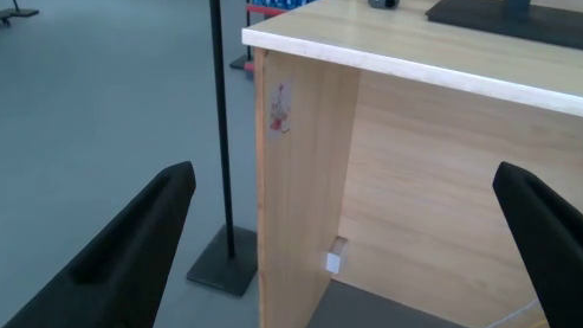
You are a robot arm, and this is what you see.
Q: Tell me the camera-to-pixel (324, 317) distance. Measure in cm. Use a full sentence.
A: Pixel (324, 317) sits 113.5 centimeters from the camera.
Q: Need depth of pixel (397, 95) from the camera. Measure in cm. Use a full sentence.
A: In this image, the depth of pixel (397, 95) is roughly 85.8 centimeters.
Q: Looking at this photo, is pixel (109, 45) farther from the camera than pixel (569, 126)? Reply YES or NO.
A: YES
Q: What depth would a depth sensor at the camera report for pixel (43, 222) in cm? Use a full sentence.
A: The depth of pixel (43, 222) is 157.2 centimeters.
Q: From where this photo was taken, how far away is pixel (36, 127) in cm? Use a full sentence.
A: Pixel (36, 127) sits 214.6 centimeters from the camera.
